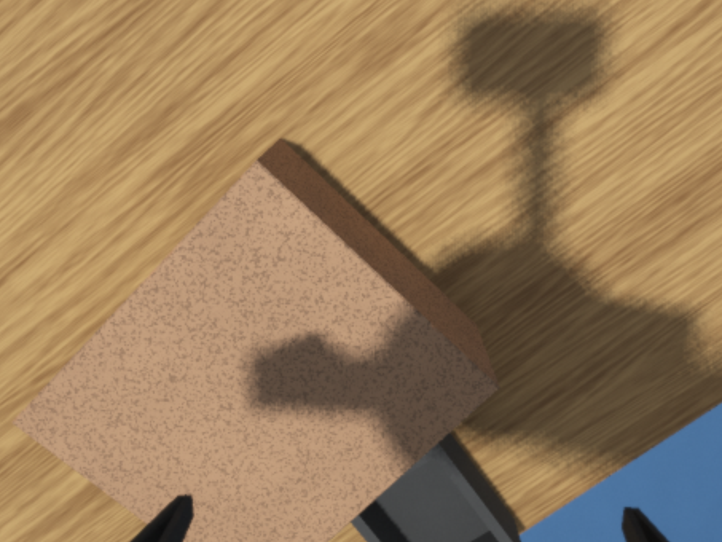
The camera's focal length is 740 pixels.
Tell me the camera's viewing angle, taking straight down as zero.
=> 16 deg
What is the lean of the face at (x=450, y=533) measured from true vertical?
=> 90 deg
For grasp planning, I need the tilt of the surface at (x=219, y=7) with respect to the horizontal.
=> 0 deg
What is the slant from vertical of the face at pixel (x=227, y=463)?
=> 90 deg
